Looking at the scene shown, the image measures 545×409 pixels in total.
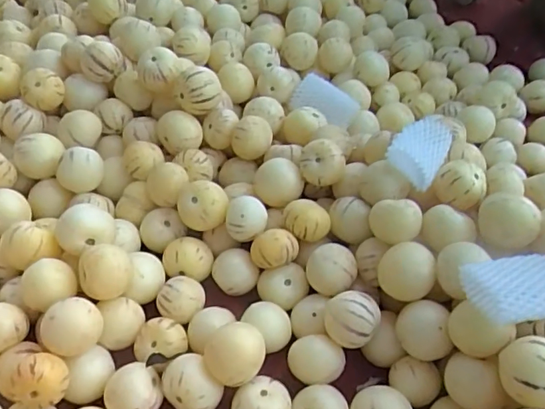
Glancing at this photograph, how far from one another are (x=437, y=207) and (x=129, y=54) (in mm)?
443

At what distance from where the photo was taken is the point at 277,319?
47.5 centimetres

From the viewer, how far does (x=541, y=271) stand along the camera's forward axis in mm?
400

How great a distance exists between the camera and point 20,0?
85.4 cm

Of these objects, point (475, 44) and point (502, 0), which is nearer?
point (475, 44)

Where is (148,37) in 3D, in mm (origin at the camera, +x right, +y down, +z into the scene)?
(-158, -212, 643)

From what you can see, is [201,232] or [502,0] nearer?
[201,232]

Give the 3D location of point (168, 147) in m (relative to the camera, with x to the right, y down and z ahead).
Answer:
(-0.123, -0.068, 0.595)

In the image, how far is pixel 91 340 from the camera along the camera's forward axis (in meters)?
0.43

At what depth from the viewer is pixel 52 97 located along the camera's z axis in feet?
1.95

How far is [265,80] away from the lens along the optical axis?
2.186 ft

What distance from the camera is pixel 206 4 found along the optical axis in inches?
31.83

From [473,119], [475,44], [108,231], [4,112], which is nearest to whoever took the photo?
[108,231]

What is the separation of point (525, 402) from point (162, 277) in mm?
329

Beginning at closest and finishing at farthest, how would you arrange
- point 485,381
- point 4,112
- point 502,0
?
point 485,381 < point 4,112 < point 502,0

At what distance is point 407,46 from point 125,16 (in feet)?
1.34

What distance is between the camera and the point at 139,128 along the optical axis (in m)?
0.60

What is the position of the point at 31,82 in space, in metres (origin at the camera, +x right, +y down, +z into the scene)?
(-0.276, -0.140, 0.580)

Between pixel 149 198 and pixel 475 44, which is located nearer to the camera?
pixel 149 198

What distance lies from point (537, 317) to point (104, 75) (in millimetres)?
521

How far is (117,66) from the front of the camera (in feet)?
2.00

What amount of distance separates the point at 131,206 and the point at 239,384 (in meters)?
0.23

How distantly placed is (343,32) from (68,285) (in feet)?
1.81
